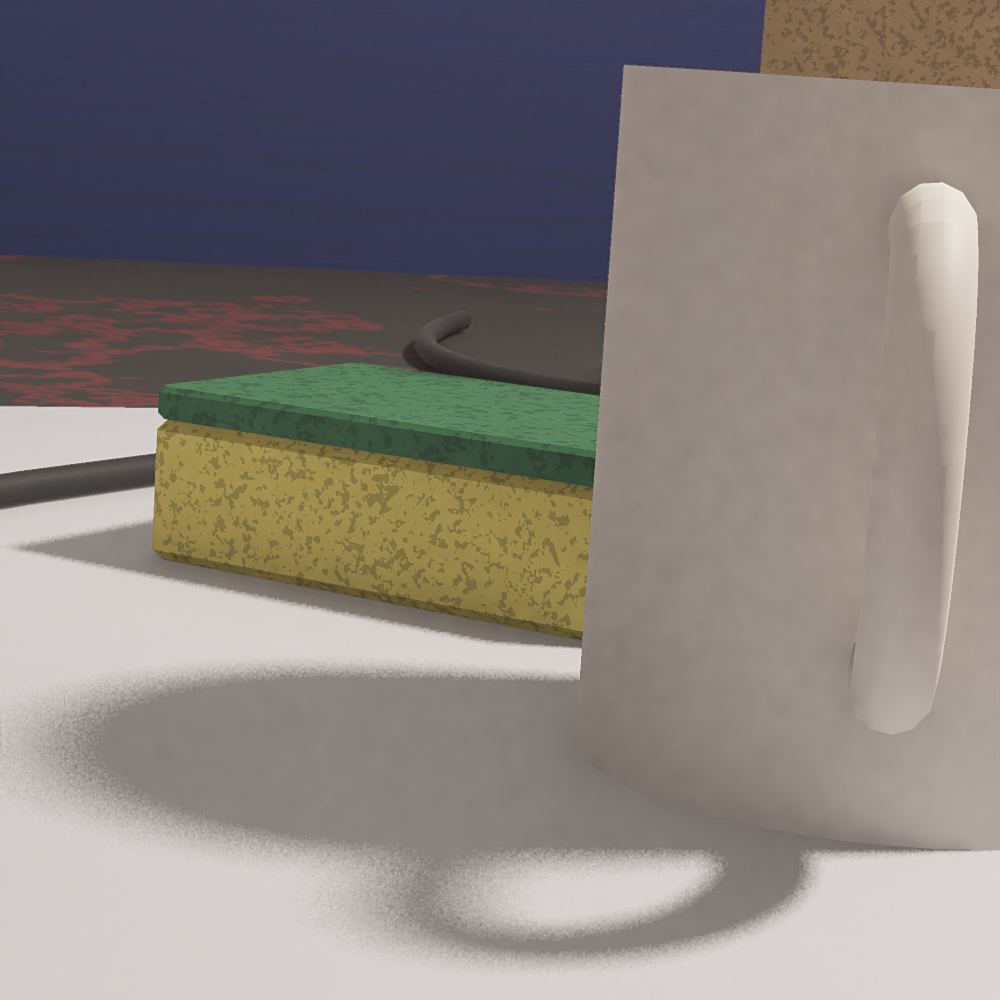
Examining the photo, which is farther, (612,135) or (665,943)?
(612,135)

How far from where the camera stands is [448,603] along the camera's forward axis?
0.437 m

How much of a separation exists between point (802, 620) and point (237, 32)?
0.818 m

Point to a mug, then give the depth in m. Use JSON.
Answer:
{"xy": [787, 458], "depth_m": 0.319}

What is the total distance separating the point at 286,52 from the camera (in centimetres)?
110.3

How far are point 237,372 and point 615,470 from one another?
419 mm

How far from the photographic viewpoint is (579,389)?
719 mm

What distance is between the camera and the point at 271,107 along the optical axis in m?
1.106

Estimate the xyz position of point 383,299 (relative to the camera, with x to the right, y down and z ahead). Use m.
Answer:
(-0.045, -0.078, 1.004)

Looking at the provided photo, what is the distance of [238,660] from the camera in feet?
1.304

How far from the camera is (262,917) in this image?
281 millimetres

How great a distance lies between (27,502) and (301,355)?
0.294 meters

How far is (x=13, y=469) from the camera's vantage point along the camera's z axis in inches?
21.90

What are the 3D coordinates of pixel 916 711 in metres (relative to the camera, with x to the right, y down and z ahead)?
(0.048, 0.024, 0.296)

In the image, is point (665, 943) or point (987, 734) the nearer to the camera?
point (665, 943)

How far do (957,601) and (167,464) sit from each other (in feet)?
0.619

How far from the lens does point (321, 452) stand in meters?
0.448

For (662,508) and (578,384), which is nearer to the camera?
(662,508)
